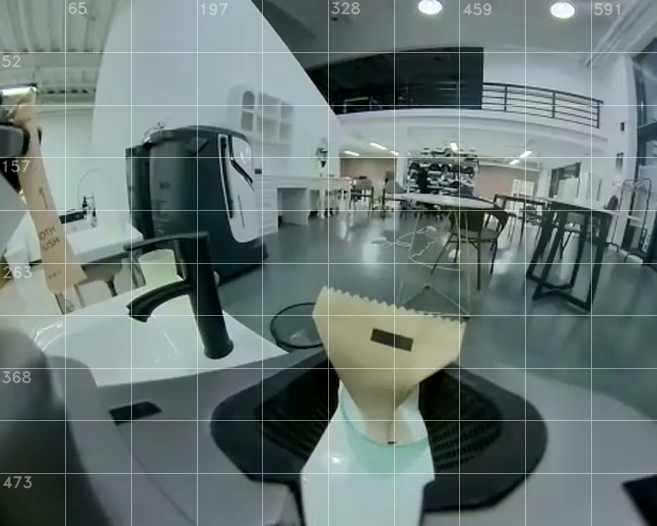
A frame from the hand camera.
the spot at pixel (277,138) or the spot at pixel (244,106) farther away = The spot at pixel (277,138).
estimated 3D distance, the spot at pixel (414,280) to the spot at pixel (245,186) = 148 centimeters.
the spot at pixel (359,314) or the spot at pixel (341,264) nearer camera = The spot at pixel (359,314).
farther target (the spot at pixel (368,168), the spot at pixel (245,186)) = The spot at pixel (368,168).
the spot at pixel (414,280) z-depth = 160 centimeters.
